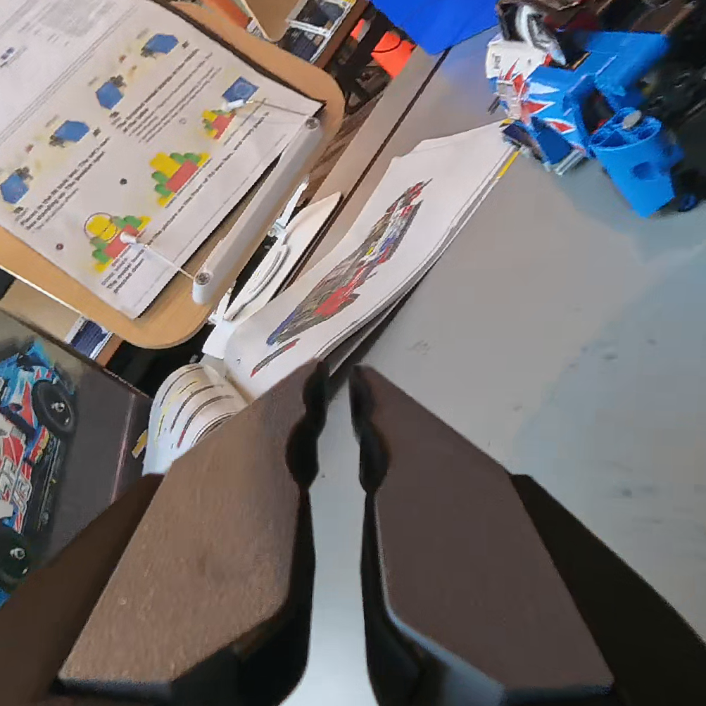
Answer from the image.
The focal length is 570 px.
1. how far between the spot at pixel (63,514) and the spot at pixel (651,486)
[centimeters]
54.8 cm.
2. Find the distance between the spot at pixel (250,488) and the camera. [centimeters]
9.0 cm.
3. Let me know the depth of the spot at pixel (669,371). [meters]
0.167 m.
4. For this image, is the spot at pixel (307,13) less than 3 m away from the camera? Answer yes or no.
Yes.
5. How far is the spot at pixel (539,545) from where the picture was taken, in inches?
3.1 in.
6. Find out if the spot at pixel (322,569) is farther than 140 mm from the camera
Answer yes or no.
Yes.
